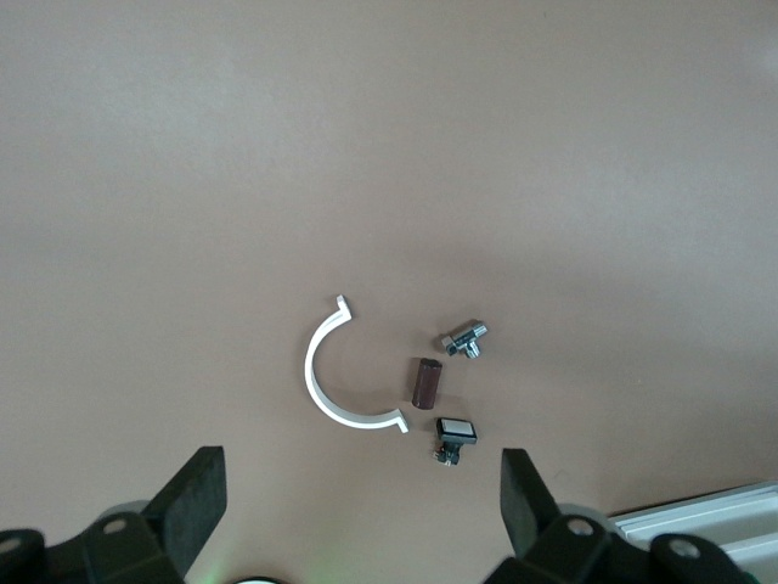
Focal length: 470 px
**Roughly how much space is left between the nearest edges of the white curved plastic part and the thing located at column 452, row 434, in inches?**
1.6 inches

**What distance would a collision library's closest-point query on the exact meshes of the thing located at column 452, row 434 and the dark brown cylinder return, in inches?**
1.2 inches

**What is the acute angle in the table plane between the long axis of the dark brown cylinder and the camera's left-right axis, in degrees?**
80°

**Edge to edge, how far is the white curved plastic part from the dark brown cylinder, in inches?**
0.8 inches

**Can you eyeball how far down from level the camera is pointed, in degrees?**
76°

